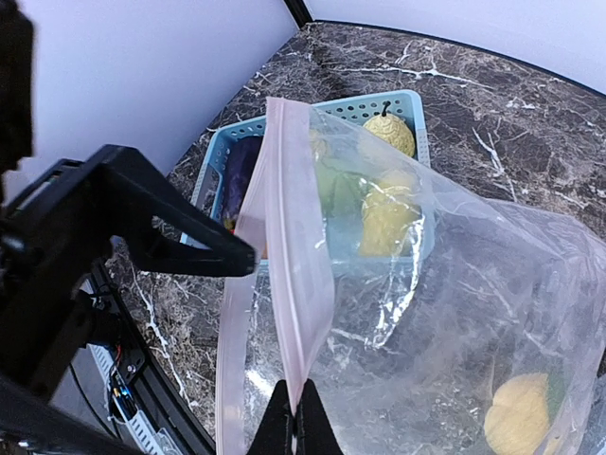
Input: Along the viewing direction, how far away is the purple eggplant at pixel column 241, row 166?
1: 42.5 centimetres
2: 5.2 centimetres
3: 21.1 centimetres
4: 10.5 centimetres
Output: 1: 42.5 centimetres
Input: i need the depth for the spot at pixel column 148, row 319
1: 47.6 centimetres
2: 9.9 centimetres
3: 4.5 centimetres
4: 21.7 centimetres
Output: 1: 47.6 centimetres
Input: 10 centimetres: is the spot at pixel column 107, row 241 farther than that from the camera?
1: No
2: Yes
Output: 2: Yes
